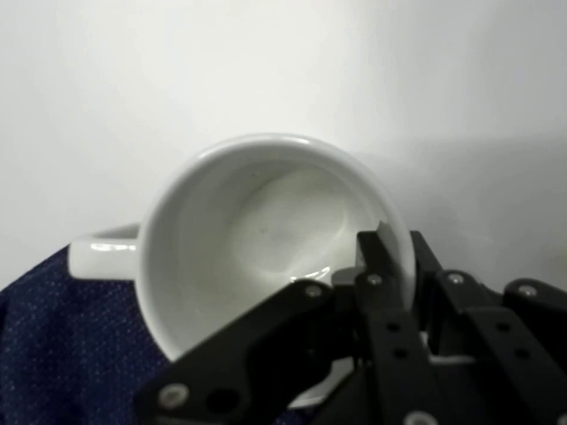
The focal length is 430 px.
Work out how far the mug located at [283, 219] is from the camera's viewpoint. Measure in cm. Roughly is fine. ~22cm
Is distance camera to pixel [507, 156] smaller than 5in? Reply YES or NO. NO
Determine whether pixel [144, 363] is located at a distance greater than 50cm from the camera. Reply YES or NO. NO
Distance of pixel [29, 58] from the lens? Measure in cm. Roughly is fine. ~23cm
